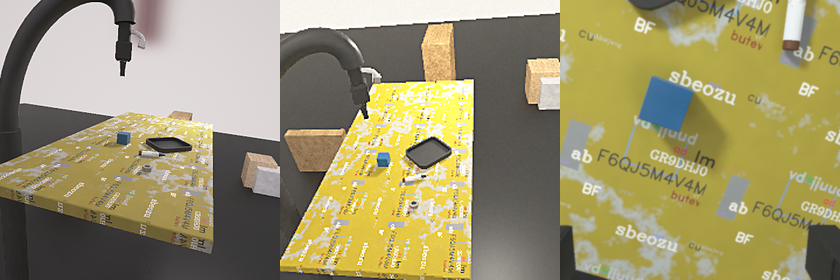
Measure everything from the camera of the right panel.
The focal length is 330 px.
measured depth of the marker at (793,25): 31.8 cm
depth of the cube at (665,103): 30.2 cm
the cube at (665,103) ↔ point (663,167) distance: 8.4 cm
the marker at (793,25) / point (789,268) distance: 27.5 cm
